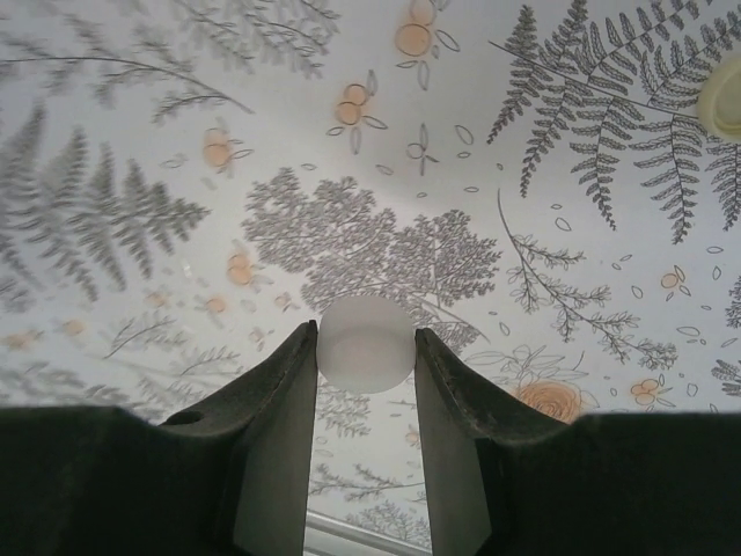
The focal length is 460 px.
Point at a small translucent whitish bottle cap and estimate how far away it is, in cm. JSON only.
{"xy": [366, 352], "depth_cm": 13.7}
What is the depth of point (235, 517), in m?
0.063
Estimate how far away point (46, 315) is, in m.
0.251
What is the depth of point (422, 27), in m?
0.169
